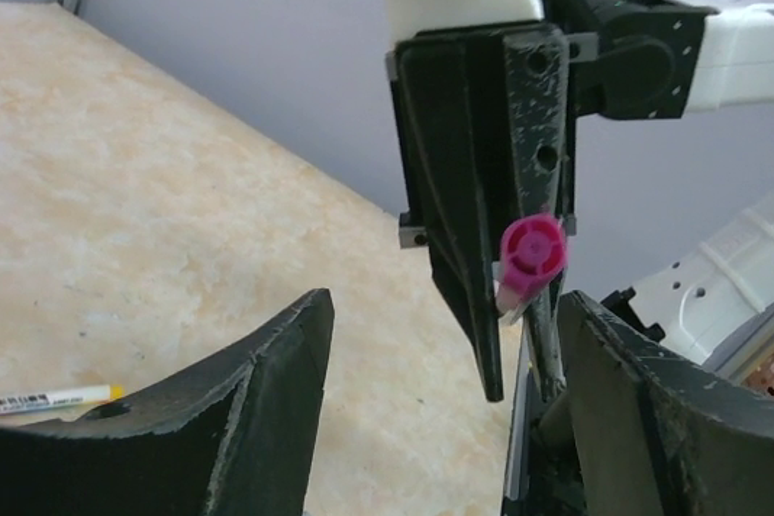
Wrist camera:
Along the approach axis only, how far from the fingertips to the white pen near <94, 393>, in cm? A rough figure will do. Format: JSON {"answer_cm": 5}
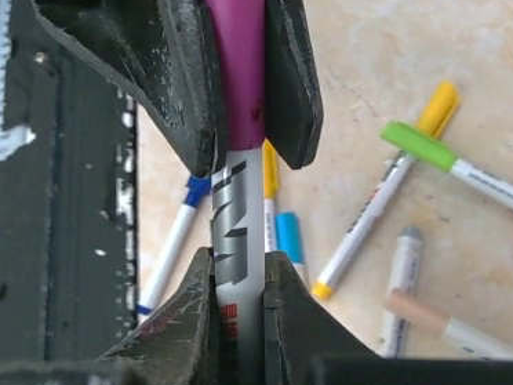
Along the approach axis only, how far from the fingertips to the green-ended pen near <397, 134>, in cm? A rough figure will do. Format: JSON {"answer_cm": 13}
